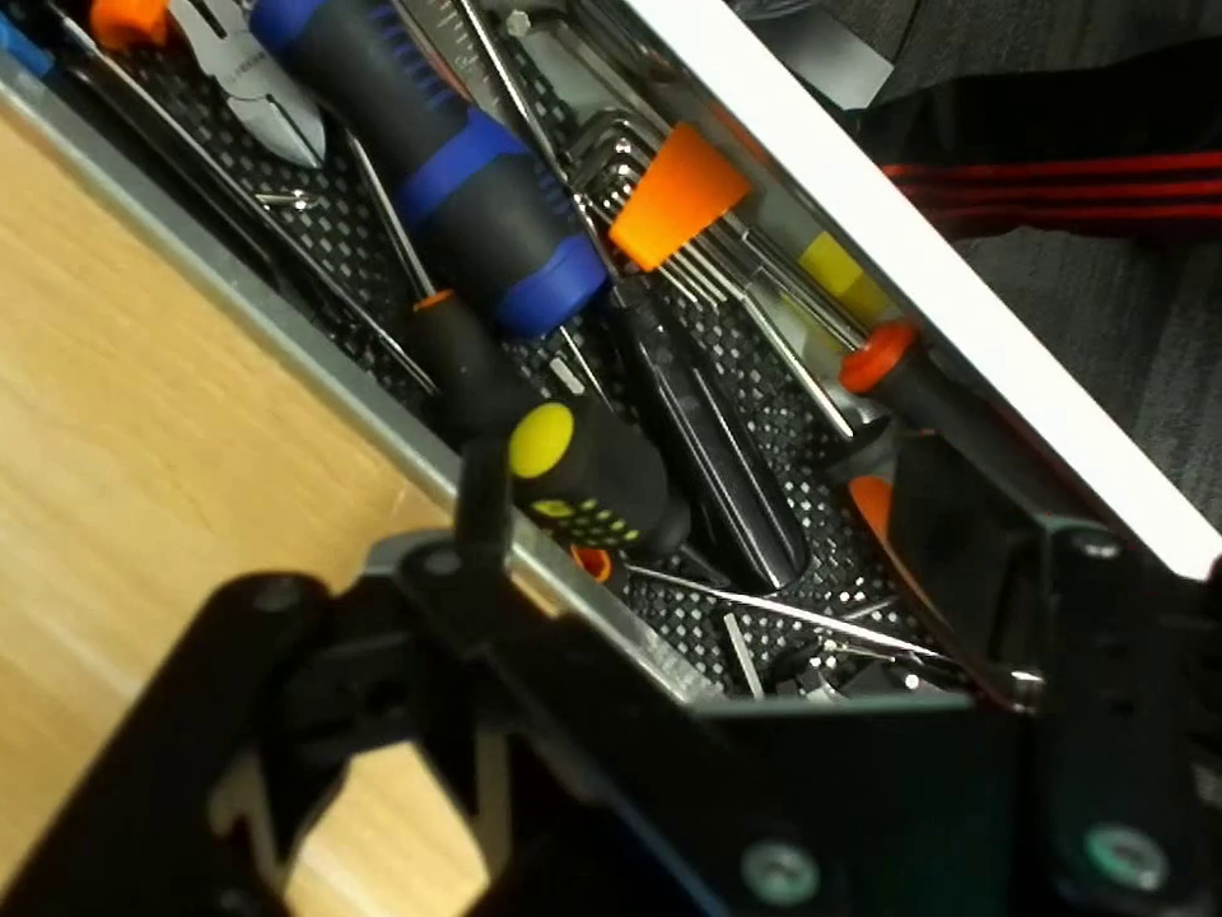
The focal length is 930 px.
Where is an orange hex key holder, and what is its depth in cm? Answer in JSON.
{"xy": [681, 196], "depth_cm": 35.1}
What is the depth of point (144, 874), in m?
0.07
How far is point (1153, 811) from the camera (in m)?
0.07
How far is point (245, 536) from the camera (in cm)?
19.5
